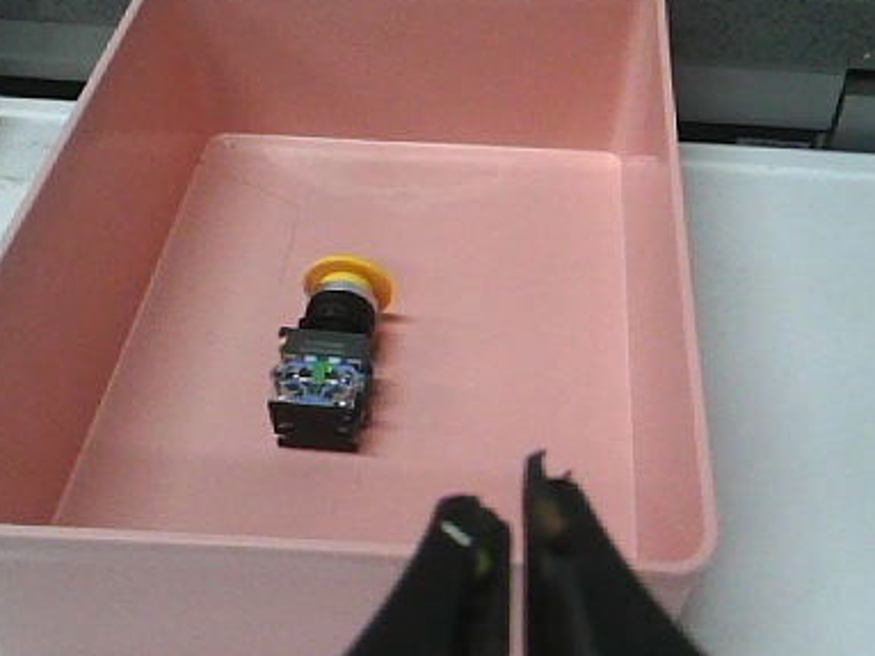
the yellow-capped button located at x=327, y=360 offset from the jaw tips along pointing direction:
30.0 centimetres
